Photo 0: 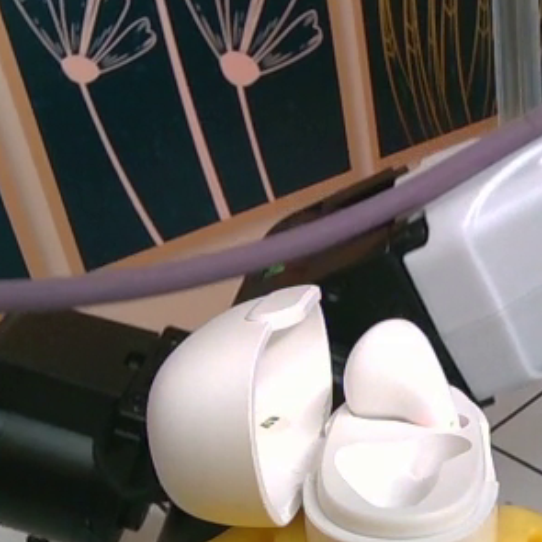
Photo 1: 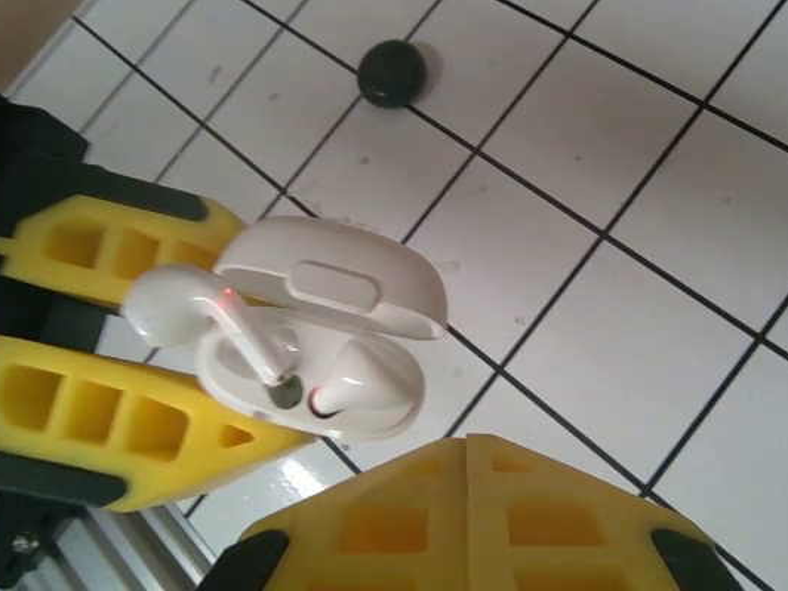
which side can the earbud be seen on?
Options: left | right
left
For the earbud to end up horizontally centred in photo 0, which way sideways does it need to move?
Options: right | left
left
